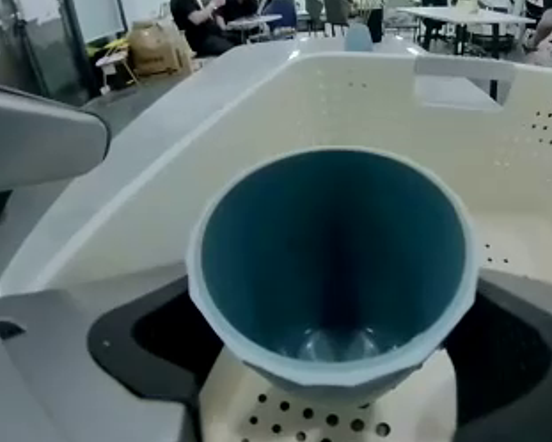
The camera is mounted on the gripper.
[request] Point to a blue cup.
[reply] 332,261
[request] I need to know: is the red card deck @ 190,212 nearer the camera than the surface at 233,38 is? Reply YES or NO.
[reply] No red card deck in view, so I can't say.
